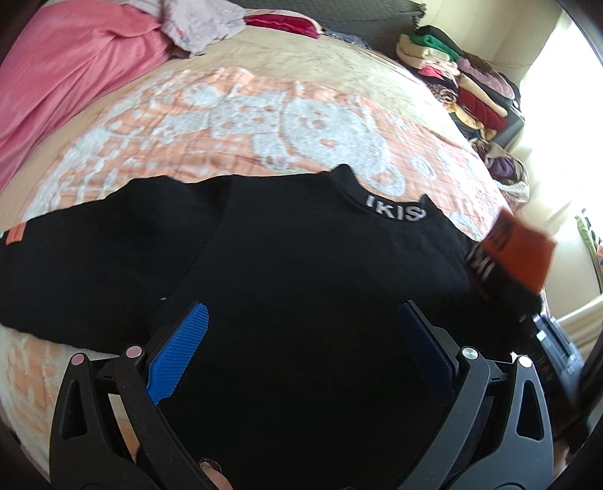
Check which of pixel <368, 286> and pixel <344, 402> is farther from the camera. -> My answer is pixel <368, 286>.
Of pixel <228, 133> and pixel <256, 303>, which lies nearer to the camera? -> I'd say pixel <256, 303>.
Depth check: which is nearer the camera, pixel <118, 222> or pixel <179, 102>? -> Should be pixel <118, 222>.
